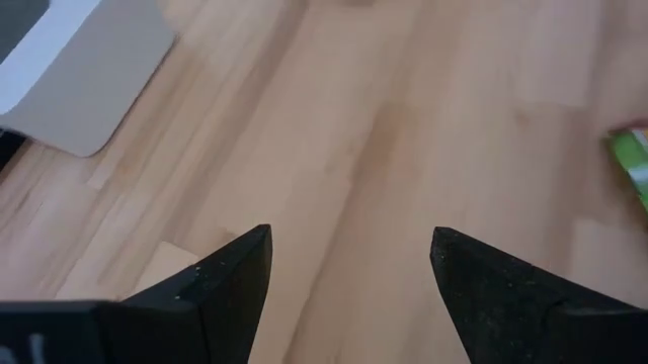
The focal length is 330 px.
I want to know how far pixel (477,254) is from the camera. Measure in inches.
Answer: About 3.2 inches.
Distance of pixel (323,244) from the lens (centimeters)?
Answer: 22.7 centimeters or so.
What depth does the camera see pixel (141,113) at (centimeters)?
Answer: Roughly 33.4 centimeters from the viewpoint.
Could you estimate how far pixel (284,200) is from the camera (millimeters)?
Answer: It's 249 millimeters away.
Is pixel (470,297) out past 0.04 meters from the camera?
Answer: yes
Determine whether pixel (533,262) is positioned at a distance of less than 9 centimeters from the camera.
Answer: no
